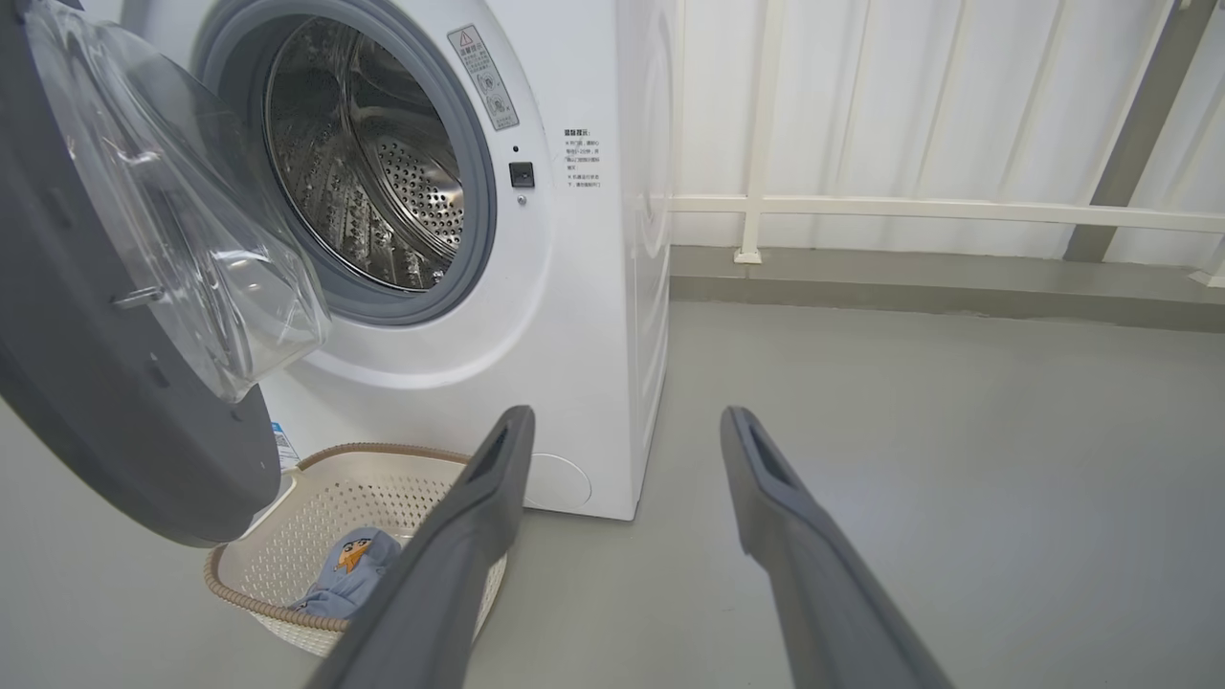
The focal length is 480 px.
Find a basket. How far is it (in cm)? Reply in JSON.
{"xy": [367, 484], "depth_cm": 62.4}
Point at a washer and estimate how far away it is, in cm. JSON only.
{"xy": [503, 312], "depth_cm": 50.2}
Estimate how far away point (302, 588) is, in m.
0.559
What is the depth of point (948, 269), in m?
1.153
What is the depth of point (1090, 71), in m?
0.923
